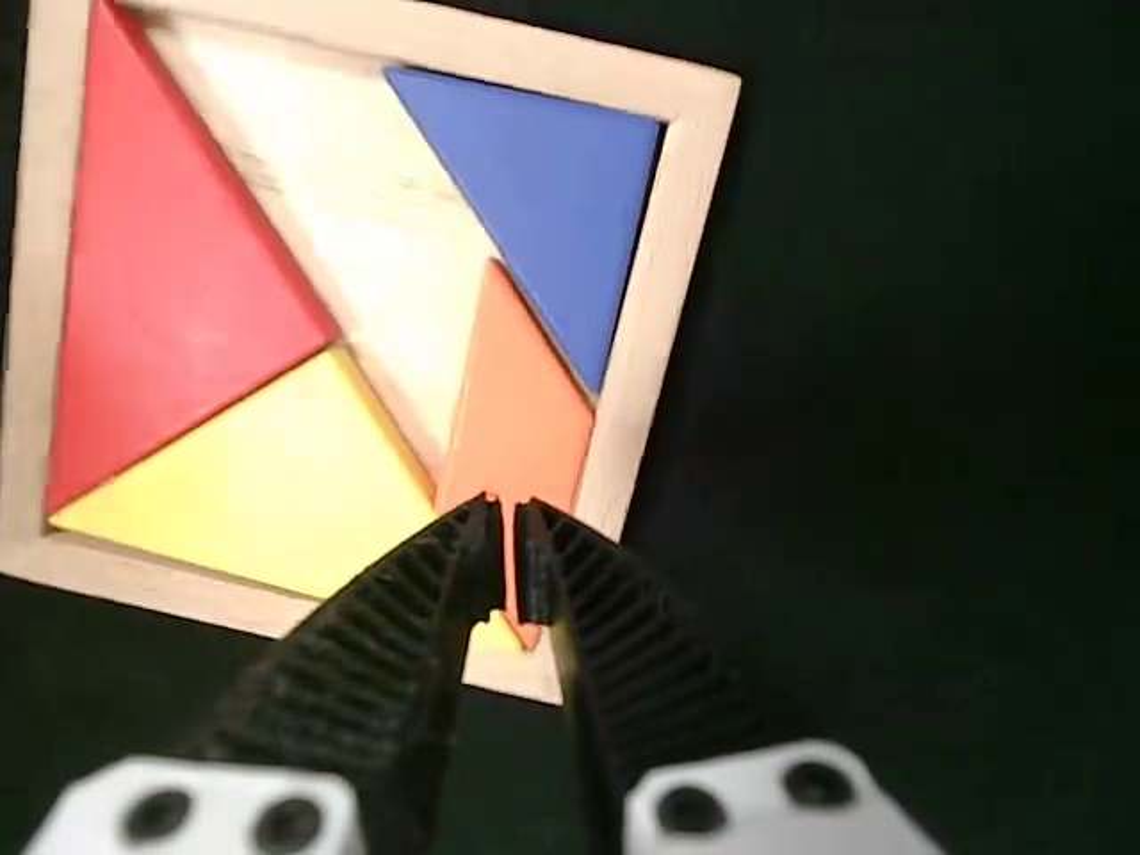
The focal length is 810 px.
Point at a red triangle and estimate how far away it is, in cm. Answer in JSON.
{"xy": [191, 303], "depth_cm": 15.3}
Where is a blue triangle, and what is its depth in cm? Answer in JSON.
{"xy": [553, 170], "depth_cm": 14.4}
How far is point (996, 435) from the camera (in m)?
0.153
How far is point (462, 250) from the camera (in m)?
0.151
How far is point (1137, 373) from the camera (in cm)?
14.9
